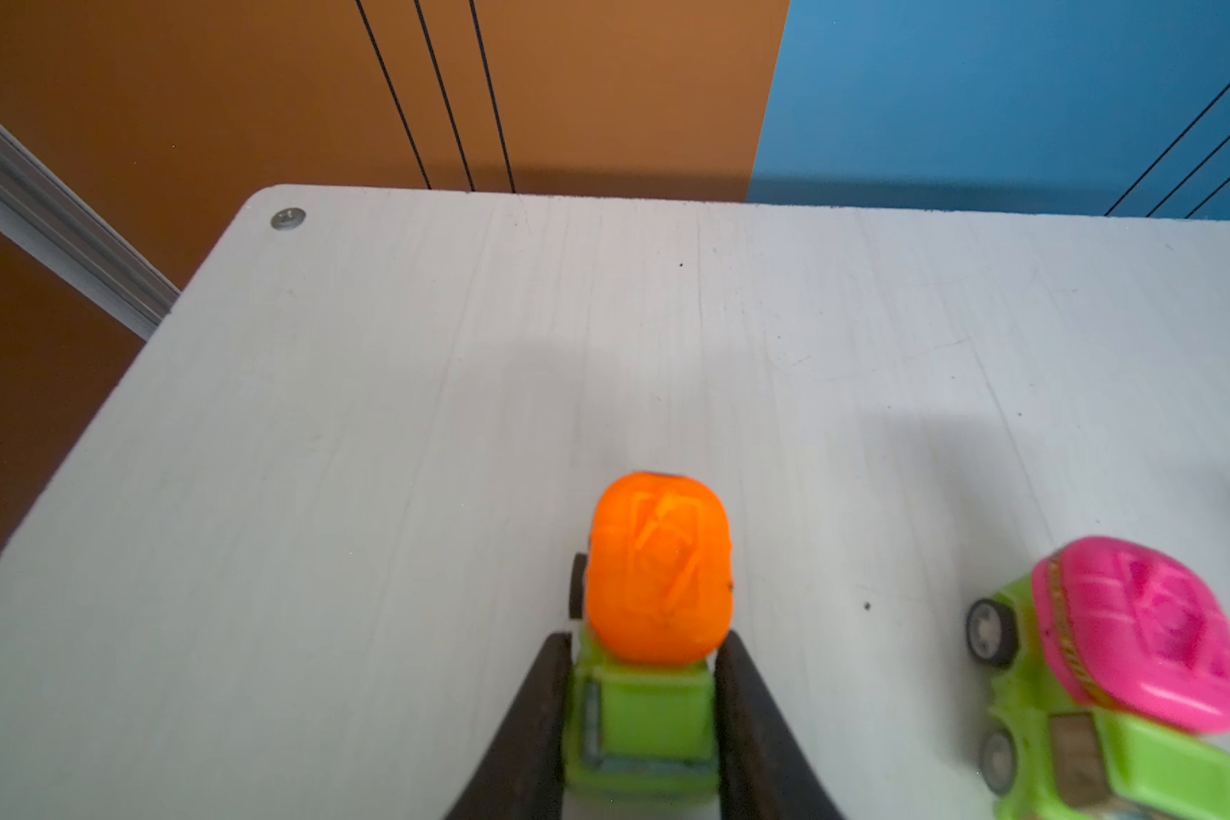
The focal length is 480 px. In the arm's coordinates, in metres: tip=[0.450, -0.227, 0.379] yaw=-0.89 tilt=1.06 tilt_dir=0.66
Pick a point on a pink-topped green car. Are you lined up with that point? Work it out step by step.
Pink-topped green car: pixel (1126, 633)
Spot straight below the gripper: (638, 661)
Error right in the image ≈ 0.083 m
Error up in the image ≈ 0.002 m
Image right, in the arm's axes = (cos(yaw), sin(yaw)) = (cos(-0.89), sin(-0.89)) = (0.629, -0.777)
Image up, in the arm's axes = (-sin(yaw), cos(yaw)) = (0.777, 0.629)
Move = error right × image right + error up × image up = 0.083 × (0.629, -0.777) + 0.002 × (0.777, 0.629) = (0.054, -0.063) m
New position = tip + move = (0.450, -0.227) + (0.054, -0.063) = (0.504, -0.290) m
Length of the move = √(0.054² + (-0.063)²) = 0.083 m
Lined up (within 0.02 m)? 0.083 ≥ 0.02, so no
